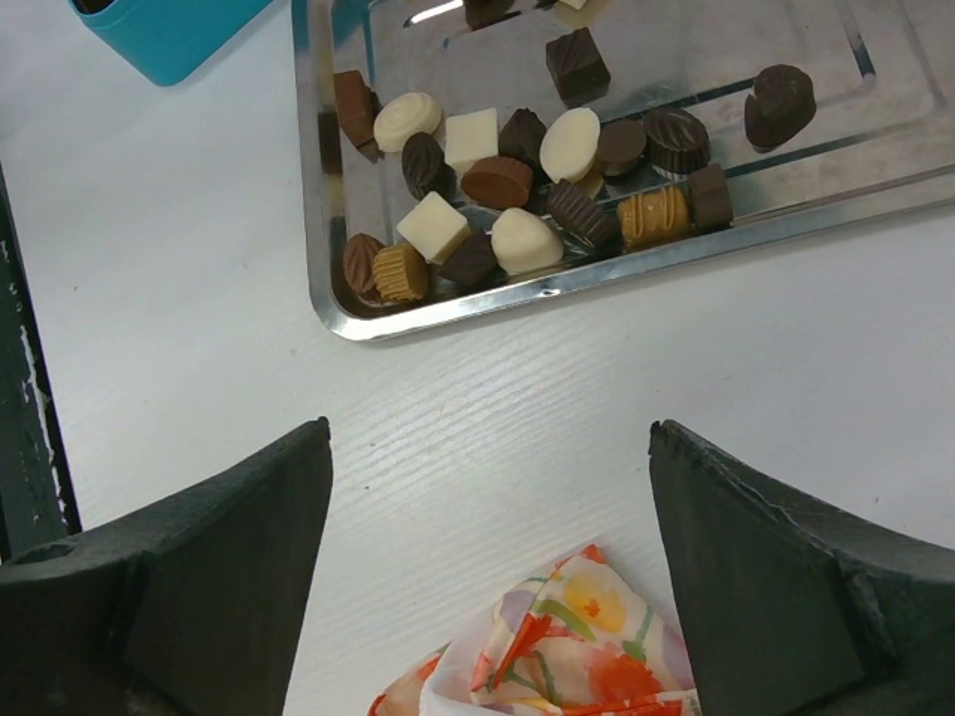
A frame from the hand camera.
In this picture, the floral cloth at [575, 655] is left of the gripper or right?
right
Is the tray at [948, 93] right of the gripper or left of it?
right
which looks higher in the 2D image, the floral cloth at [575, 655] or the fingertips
The fingertips.
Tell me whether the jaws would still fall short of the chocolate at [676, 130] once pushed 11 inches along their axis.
No.
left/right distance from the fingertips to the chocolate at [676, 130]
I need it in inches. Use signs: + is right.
+3.4
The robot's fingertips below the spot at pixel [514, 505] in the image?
No.
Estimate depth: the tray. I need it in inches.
11.1
